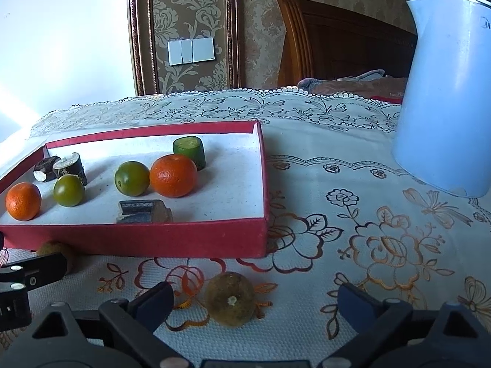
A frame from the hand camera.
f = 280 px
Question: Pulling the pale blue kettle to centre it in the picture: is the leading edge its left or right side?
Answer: left

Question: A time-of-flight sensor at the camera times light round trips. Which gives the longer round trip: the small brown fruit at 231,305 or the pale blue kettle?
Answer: the pale blue kettle

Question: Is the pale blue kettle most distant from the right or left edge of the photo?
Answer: left

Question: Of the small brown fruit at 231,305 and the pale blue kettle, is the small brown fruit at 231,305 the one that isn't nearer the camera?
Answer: no

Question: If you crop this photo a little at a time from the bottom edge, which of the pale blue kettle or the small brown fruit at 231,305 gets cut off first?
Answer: the small brown fruit

